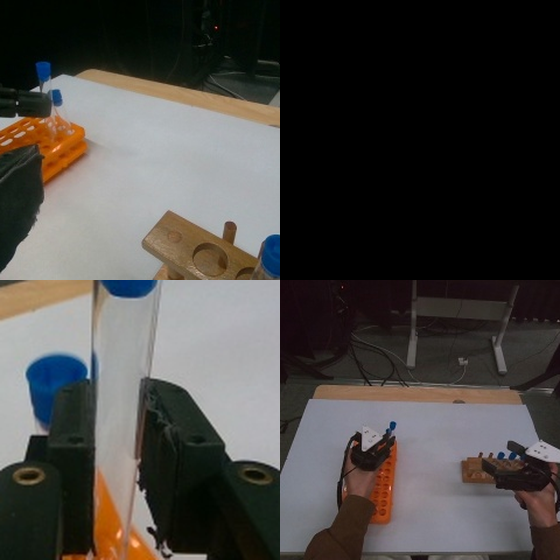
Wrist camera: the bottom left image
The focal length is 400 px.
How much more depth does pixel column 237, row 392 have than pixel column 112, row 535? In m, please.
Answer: 0.187
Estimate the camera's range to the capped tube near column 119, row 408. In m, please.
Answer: 0.080
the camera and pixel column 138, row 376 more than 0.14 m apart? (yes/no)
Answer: No
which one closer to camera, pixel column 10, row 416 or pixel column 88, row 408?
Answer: pixel column 88, row 408
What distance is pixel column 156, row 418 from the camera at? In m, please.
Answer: 0.088
